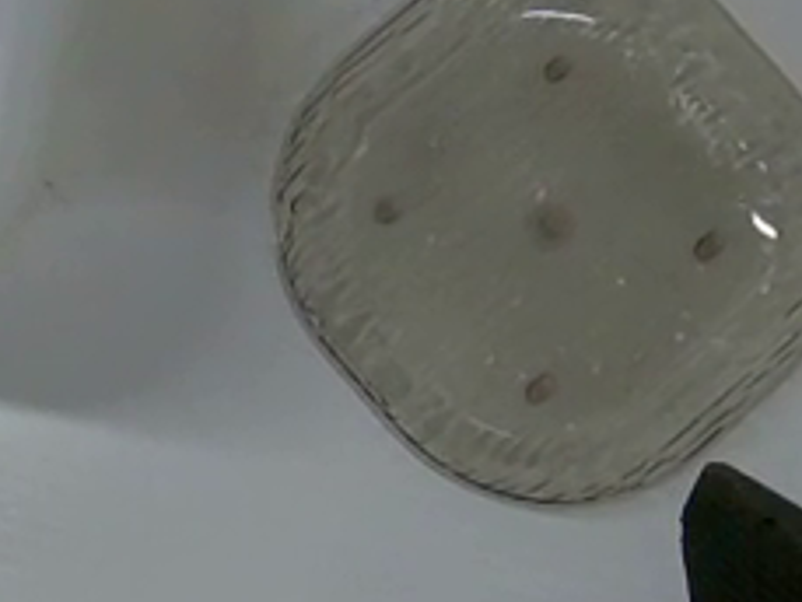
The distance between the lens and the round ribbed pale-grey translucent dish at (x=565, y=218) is 39 cm.
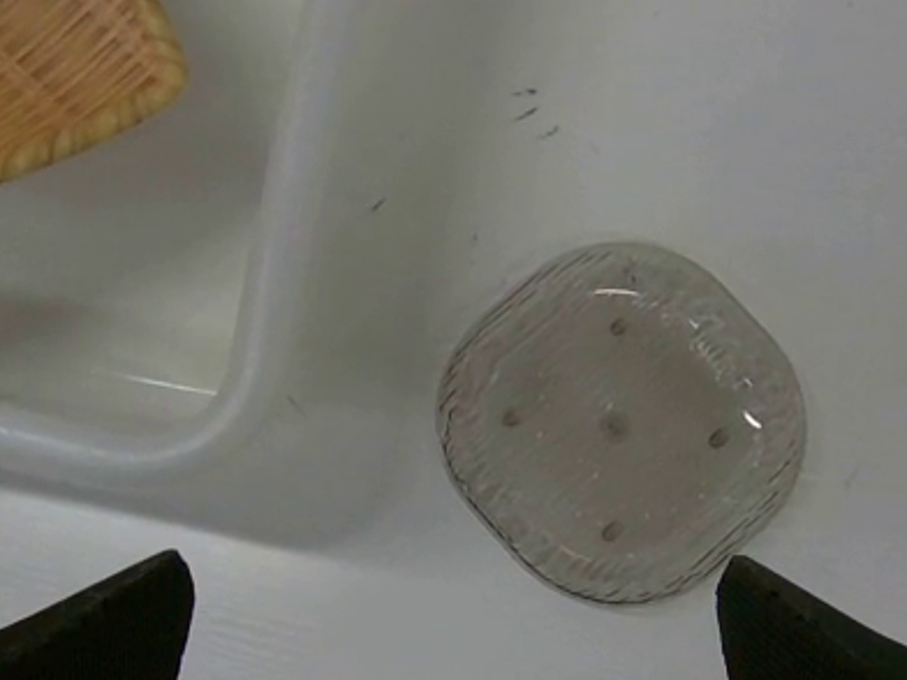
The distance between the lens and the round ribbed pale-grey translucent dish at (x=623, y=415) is 40 cm.
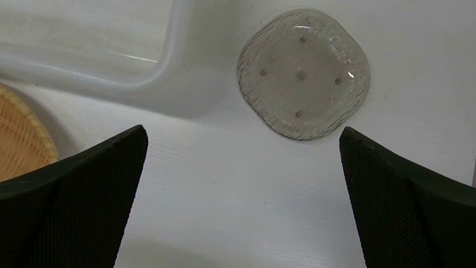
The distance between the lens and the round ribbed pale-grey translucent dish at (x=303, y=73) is 40 cm.
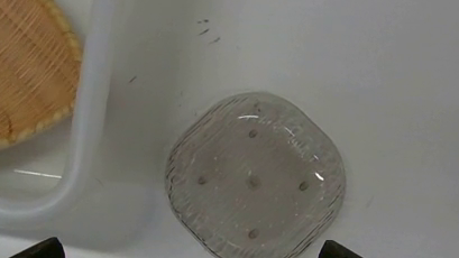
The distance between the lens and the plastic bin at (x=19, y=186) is 39 cm.
